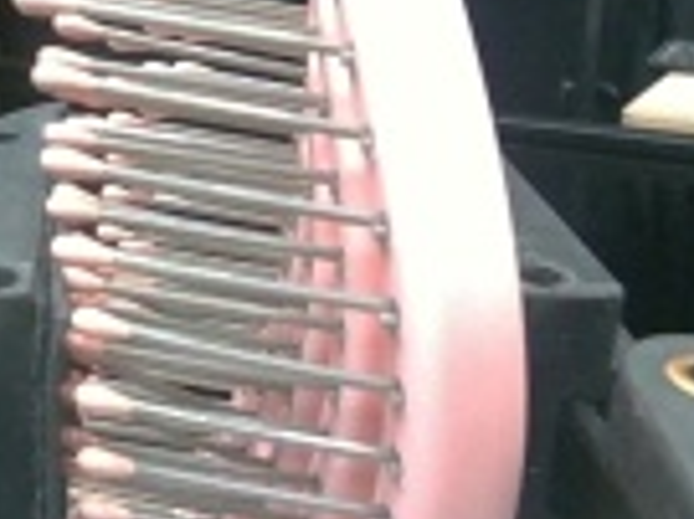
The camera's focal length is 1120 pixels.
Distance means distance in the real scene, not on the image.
[INFO] spatial distance the spot at pixel (x=501, y=444) to the spot at pixel (x=17, y=254): 3 centimeters
[INFO] camera-to-spot at pixel (x=470, y=161) distance: 7 centimeters
[INFO] the spot at pixel (x=393, y=28) z distance from camera: 8 centimeters
[INFO] the spot at pixel (x=449, y=372) distance from viewpoint: 7 centimeters
[INFO] viewer distance to the spot at pixel (x=501, y=444): 7 centimeters
[INFO] distance from camera to the spot at pixel (x=470, y=269): 7 centimeters
[INFO] d(the spot at pixel (x=568, y=2), the spot at pixel (x=449, y=372)): 163 centimeters
[INFO] the spot at pixel (x=17, y=254) camera distance: 8 centimeters
